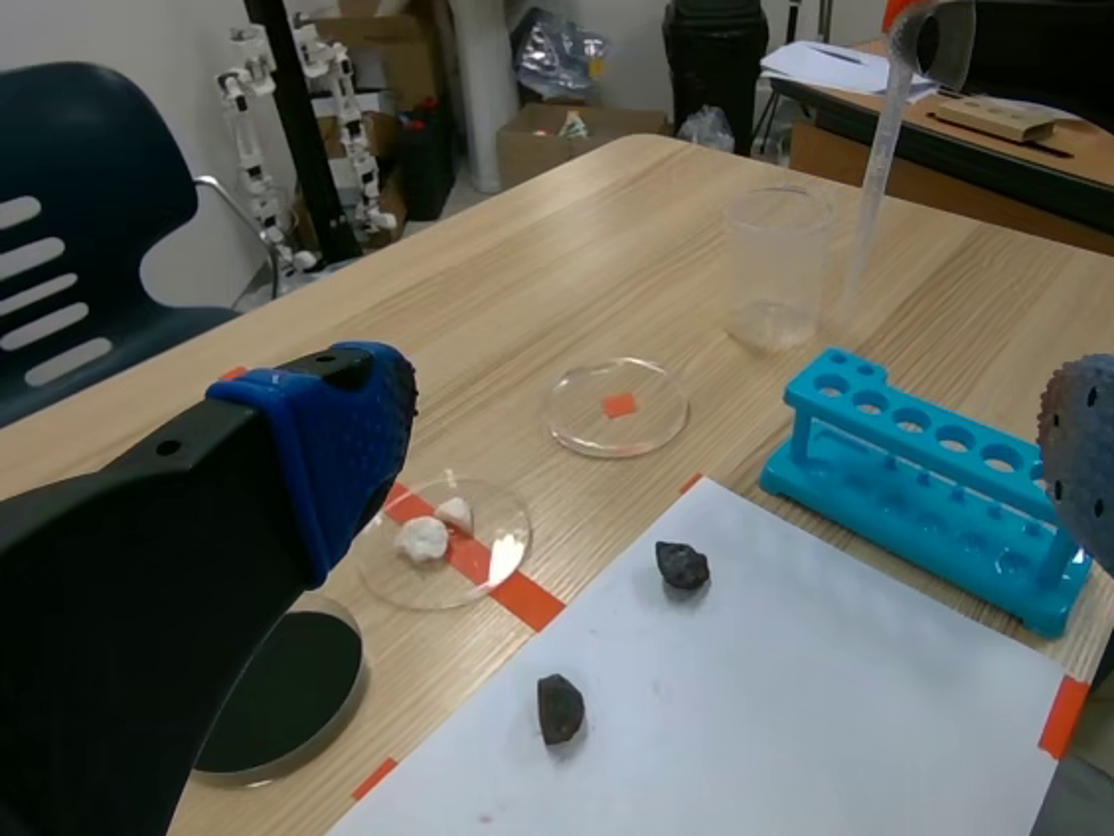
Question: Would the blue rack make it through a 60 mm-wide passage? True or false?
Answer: False

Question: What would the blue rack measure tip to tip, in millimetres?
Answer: 160 mm

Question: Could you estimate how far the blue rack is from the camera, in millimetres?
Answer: 405 mm

